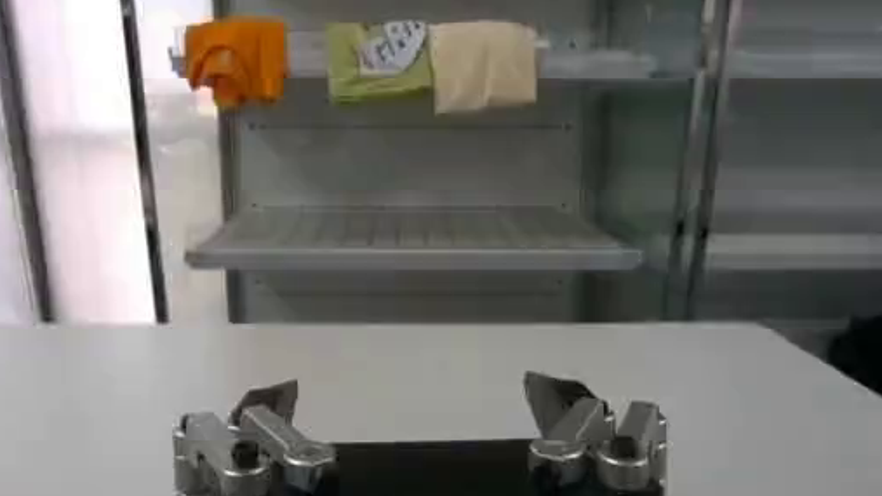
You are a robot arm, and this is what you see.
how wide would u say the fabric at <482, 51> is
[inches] The estimated width of the fabric at <482, 51> is 7.3in.
